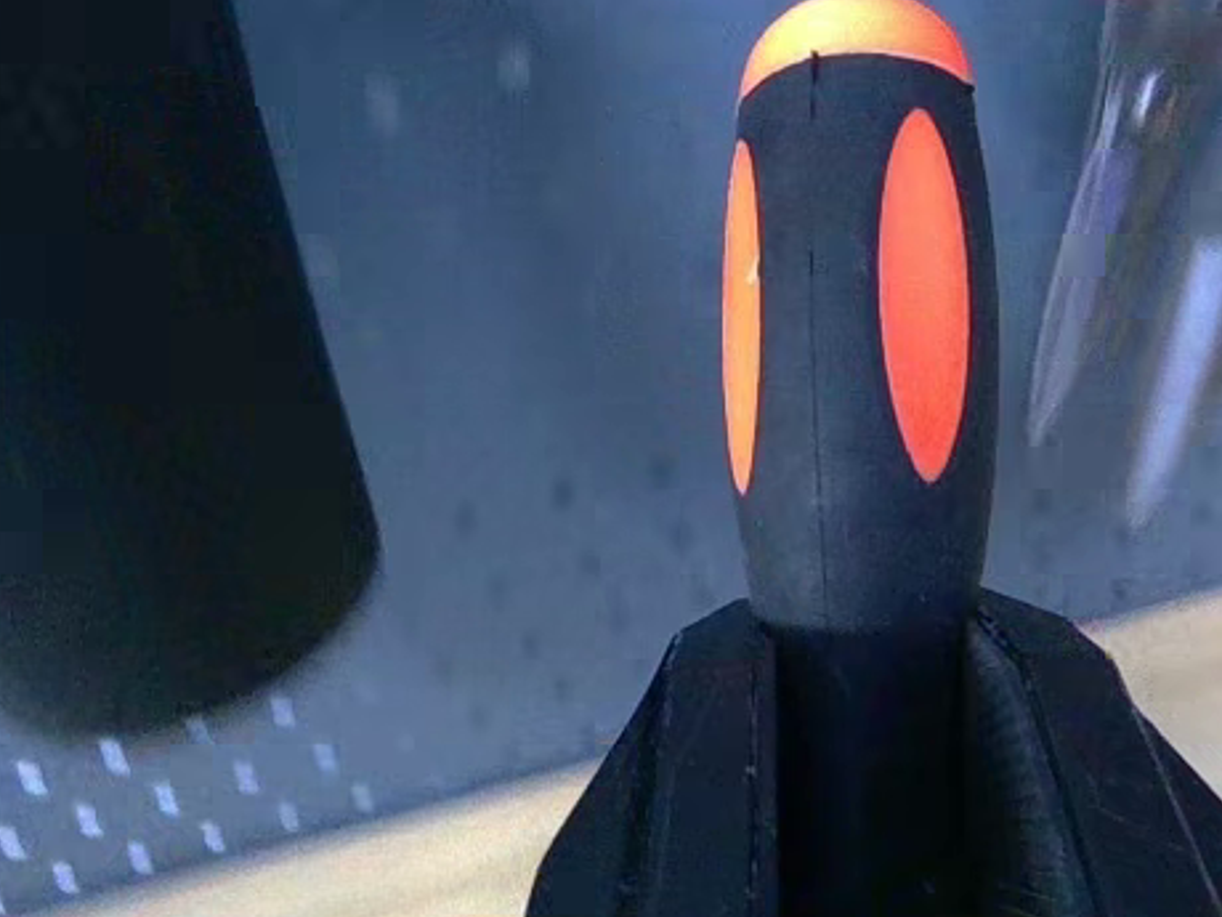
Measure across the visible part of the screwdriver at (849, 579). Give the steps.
Physical size ≈ 1.9 cm
Edge pixels: (750, 579), (976, 579)
Size in the image = 976 - 750 = 226 px
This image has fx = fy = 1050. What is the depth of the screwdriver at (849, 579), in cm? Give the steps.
Distance = focal length · physical size / size in the image = 1050 · 1.9 / 226 = 8.8 cm
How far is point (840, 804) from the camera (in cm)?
8.4
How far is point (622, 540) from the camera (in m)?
0.299
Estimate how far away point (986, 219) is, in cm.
9.0
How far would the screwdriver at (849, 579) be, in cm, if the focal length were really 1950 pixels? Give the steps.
Distance = focal length · physical size / size in the image = 1950 · 1.9 / 226 = 16.4 cm
